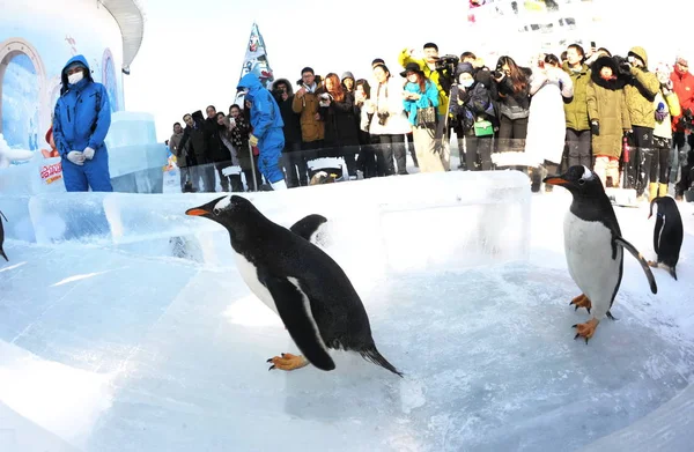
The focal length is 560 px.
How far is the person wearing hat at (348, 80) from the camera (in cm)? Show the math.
Endpoints: (348, 70), (348, 92)
True size ≈ 17.4 cm
Size in pixels = 92 - 70 = 22 px
Distance from the camera = focal length × true size / size in pixels = 560 × 17.4 / 22 = 442.9 cm
